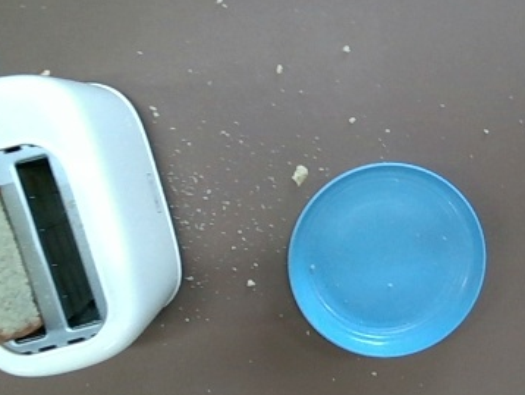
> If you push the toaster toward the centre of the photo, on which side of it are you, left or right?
left
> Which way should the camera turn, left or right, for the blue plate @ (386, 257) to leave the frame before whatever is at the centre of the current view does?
left
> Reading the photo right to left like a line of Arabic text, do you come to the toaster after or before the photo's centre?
after
